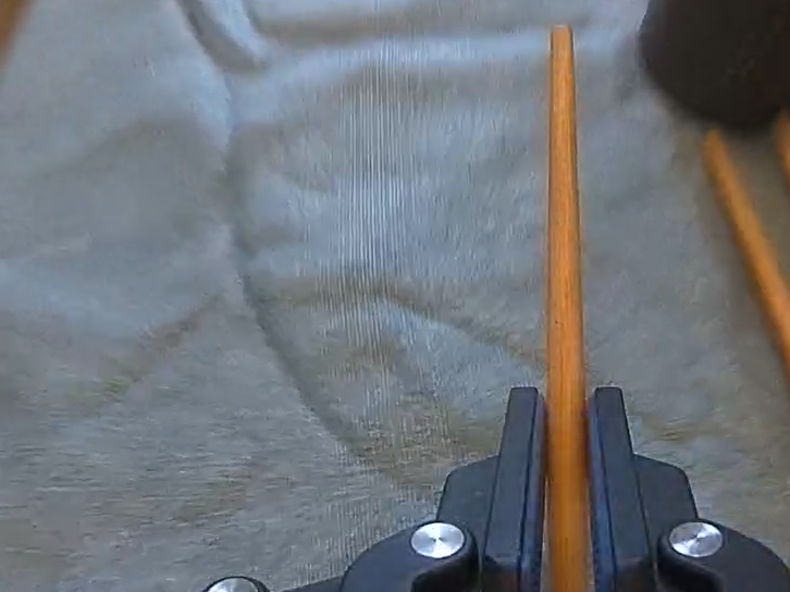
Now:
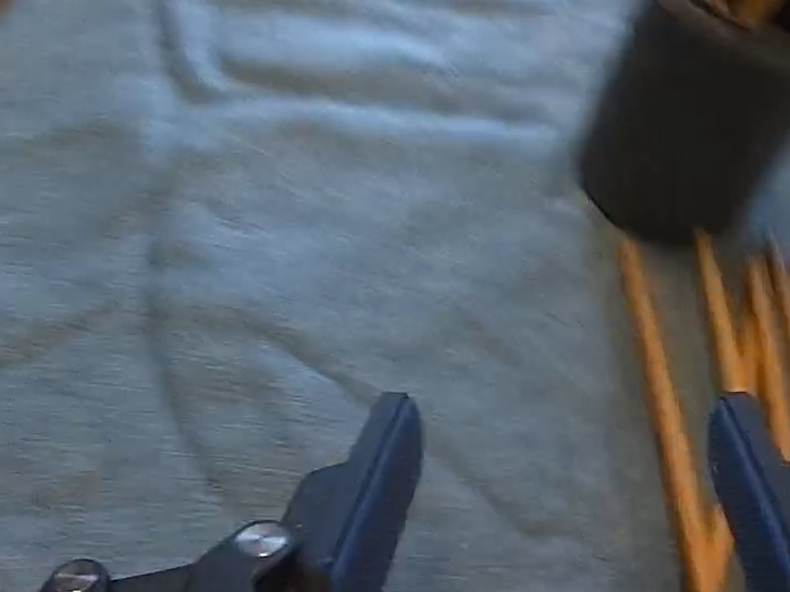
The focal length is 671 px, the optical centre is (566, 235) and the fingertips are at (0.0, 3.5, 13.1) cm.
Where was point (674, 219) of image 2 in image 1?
[751, 105]
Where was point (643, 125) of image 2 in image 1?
[713, 23]
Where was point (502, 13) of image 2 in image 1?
out of view
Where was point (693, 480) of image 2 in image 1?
out of view
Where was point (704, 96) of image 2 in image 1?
out of view
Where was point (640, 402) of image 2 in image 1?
[748, 292]
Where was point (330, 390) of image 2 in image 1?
[454, 336]
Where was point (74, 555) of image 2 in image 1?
[232, 566]
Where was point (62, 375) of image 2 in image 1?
[180, 384]
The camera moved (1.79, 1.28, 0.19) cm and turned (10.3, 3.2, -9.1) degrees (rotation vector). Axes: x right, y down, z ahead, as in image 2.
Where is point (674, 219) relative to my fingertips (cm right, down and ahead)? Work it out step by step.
Same point in image 1: (751, 105)
Lens distortion: too large to triangulate
Depth by eye ≈ 24.2 cm
Right of the camera = (x − centre x) × depth ÷ focal length = (674 − 566) × 24.2 ÷ 671 = 3.9 cm
Down from the camera = (y − centre y) × depth ÷ focal length = (219 − 235) × 24.2 ÷ 671 = -0.6 cm
Offset = (right, down, depth) − fingertips = (3.9, -0.6, 24.2) − (0.0, 3.5, 13.1) = (3.9, -4.1, 11.1) cm
Between the fingers? no
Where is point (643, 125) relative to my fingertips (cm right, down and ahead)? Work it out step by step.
Same point in image 1: (713, 23)
Lens distortion: too large to triangulate
Depth by eye ≈ 22.0 cm
Right of the camera = (x − centre x) × depth ÷ focal length = (643 − 566) × 22.0 ÷ 671 = 2.5 cm
Down from the camera = (y − centre y) × depth ÷ focal length = (125 − 235) × 22.0 ÷ 671 = -3.6 cm
Offset = (right, down, depth) − fingertips = (2.5, -3.6, 22.0) − (0.0, 3.5, 13.1) = (2.5, -7.1, 8.9) cm
Between the fingers? no
